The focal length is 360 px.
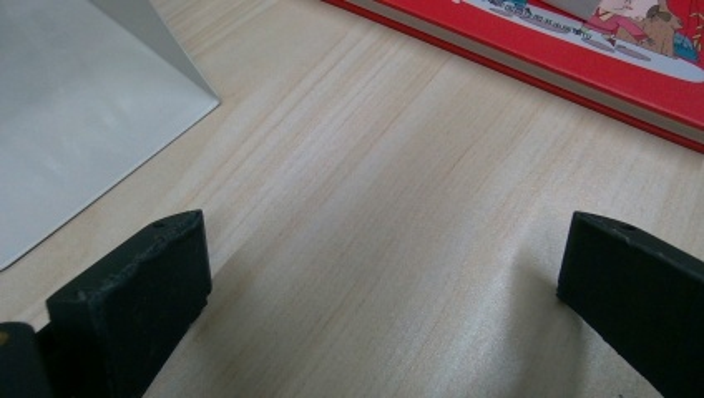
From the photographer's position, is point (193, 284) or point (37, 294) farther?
point (37, 294)

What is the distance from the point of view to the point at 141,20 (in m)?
0.13

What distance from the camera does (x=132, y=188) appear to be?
0.359ft

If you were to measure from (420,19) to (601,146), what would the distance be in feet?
0.25

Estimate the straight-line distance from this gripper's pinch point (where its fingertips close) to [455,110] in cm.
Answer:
4.7

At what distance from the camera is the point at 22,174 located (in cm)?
11.1

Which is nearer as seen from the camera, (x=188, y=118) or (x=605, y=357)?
(x=605, y=357)

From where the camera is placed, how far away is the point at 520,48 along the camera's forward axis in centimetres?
12.2

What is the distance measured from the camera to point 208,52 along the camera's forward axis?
0.446 ft

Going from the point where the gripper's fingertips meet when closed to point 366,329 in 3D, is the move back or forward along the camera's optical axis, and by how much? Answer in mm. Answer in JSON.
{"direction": "back", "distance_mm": 22}

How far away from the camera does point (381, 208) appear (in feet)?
0.35

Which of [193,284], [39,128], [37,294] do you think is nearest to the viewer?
[193,284]

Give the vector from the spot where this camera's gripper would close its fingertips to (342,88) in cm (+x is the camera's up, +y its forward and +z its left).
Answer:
(4.7, 1.4, 1.3)

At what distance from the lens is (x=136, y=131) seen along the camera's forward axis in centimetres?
11.8

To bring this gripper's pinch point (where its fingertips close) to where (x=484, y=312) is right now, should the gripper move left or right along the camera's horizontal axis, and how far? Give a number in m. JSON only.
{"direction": "right", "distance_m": 0.025}

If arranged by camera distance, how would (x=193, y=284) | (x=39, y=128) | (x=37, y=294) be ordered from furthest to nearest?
(x=39, y=128) > (x=37, y=294) > (x=193, y=284)

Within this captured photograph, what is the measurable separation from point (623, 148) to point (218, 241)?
0.428 feet

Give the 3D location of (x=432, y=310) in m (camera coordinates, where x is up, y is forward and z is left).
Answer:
(-0.029, 0.094, -0.021)

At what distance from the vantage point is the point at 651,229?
0.10m

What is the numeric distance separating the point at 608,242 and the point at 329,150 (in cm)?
7.7

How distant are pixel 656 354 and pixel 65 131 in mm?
166

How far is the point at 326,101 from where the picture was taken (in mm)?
125

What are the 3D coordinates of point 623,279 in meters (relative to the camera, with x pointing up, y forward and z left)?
(-0.015, 0.068, -0.052)

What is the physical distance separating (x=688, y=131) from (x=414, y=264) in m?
0.10

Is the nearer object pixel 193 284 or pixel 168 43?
pixel 193 284

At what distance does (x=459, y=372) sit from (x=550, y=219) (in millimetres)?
52

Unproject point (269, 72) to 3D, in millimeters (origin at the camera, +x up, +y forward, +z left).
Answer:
(47, 131, 30)
